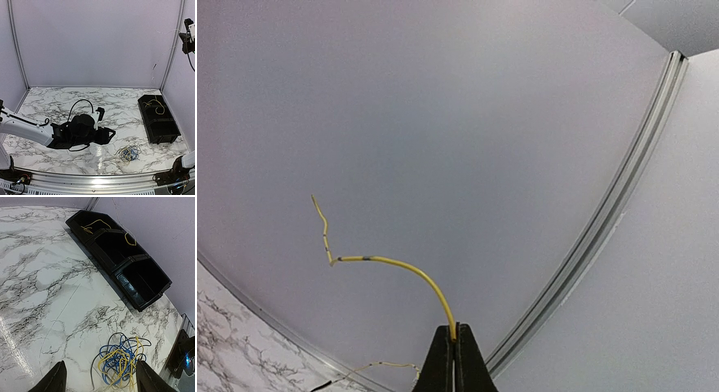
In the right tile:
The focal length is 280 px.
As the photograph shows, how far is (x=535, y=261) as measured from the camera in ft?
1.554

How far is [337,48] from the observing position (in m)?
0.446

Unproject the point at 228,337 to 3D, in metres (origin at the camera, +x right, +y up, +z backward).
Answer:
(-0.508, -0.329, -0.444)

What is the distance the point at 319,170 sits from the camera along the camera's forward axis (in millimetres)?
491

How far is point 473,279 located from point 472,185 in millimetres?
173

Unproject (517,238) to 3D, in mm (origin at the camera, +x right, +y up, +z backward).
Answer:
(113, -76, -470)

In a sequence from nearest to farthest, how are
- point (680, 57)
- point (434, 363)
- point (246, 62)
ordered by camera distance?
point (434, 363)
point (680, 57)
point (246, 62)

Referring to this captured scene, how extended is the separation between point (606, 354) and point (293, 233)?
591mm

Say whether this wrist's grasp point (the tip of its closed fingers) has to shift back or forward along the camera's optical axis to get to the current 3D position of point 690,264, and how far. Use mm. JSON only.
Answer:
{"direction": "forward", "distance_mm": 123}

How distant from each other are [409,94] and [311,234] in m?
0.335

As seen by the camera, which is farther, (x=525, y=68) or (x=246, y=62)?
(x=246, y=62)

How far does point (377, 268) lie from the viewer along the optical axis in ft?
1.683

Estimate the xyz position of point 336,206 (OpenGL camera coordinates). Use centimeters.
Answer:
(-21.7, -2.5, -50.0)

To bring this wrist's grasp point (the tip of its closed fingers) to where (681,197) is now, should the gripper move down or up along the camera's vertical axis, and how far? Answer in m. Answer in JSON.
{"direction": "up", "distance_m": 0.047}

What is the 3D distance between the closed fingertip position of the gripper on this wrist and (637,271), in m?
0.323

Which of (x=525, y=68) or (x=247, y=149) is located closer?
(x=525, y=68)

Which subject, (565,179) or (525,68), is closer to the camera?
(525,68)

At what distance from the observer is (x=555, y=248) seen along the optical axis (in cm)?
46.4

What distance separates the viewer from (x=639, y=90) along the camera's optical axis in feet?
1.278

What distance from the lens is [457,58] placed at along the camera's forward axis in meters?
0.426

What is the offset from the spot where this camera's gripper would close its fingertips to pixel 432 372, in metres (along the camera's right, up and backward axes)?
(-0.006, 0.005, 0.029)

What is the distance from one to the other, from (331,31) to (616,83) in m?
0.525

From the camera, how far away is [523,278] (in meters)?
0.482

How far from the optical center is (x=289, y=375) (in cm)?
46.2

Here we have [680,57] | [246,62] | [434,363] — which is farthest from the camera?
[246,62]

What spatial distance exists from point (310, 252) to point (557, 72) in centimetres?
57.7
